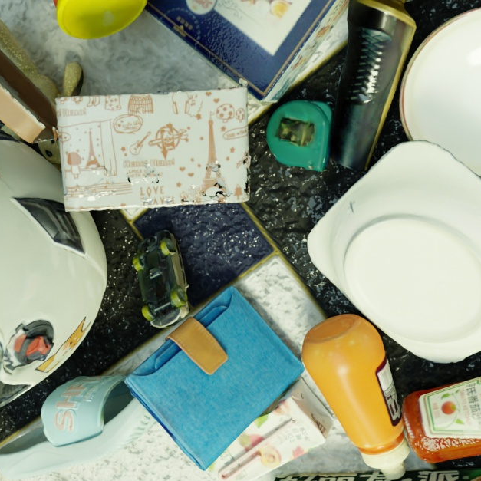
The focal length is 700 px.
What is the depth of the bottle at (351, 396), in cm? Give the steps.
Opposite edges: (313, 327), (404, 472)
Real size: about 14.5 cm
Size in pixels = sqrt((404 - 313)^2 + (472 - 327)^2) = 171 px
Distance = focal length * real size / size in pixels = 700 * 14.5 / 171 = 59.4 cm
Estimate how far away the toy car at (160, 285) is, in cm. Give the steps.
Opposite edges: (152, 234), (170, 326)
Real size: about 8.4 cm
Size in pixels = sqrt((170 - 152)^2 + (326 - 234)^2) = 94 px
Distance = focal length * real size / size in pixels = 700 * 8.4 / 94 = 62.6 cm
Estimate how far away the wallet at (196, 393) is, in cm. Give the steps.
Opposite edges: (162, 427), (271, 328)
Real size: about 12.9 cm
Size in pixels = sqrt((271 - 162)^2 + (427 - 328)^2) = 147 px
Distance = focal length * real size / size in pixels = 700 * 12.9 / 147 = 61.4 cm
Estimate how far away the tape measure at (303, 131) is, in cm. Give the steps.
Opposite edges: (306, 100), (306, 169)
Real size: about 5.6 cm
Size in pixels = 169 - 100 = 69 px
Distance = focal length * real size / size in pixels = 700 * 5.6 / 69 = 56.8 cm
